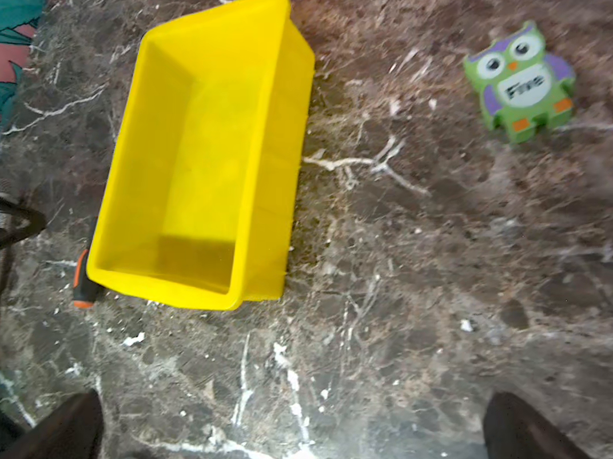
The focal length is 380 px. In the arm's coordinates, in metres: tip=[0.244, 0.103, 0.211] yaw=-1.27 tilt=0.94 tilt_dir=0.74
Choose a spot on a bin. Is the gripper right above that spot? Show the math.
Bin: pixel (281, 137)
Going straight down, the gripper lands at: (437, 366)
Error right in the picture ≈ -0.090 m
Error up in the picture ≈ 0.161 m
Picture right, in the arm's axes = (cos(yaw), sin(yaw)) = (cos(-1.27), sin(-1.27)) = (0.296, -0.955)
Picture up, in the arm's axes = (-sin(yaw), cos(yaw)) = (0.955, 0.296)
Move = error right × picture right + error up × picture up = -0.090 × (0.296, -0.955) + 0.161 × (0.955, 0.296) = (0.127, 0.134) m
Target = tip + move = (0.244, 0.103) + (0.127, 0.134) = (0.371, 0.237) m
Length of the move = √(0.127² + 0.134²) = 0.185 m
Lined up (within 0.02 m)? 0.185 ≥ 0.02, so no
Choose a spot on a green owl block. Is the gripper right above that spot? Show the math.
Green owl block: pixel (517, 84)
Going straight down, the gripper lands at: (437, 366)
Error right in the picture ≈ 0.078 m
Error up in the picture ≈ 0.166 m
Picture right, in the arm's axes = (cos(yaw), sin(yaw)) = (cos(-1.27), sin(-1.27)) = (0.296, -0.955)
Picture up, in the arm's axes = (-sin(yaw), cos(yaw)) = (0.955, 0.296)
Move = error right × picture right + error up × picture up = 0.078 × (0.296, -0.955) + 0.166 × (0.955, 0.296) = (0.182, -0.025) m
Target = tip + move = (0.244, 0.103) + (0.182, -0.025) = (0.426, 0.078) m
Length of the move = √(0.182² + (-0.025)²) = 0.184 m
Lined up (within 0.02 m)? 0.184 ≥ 0.02, so no
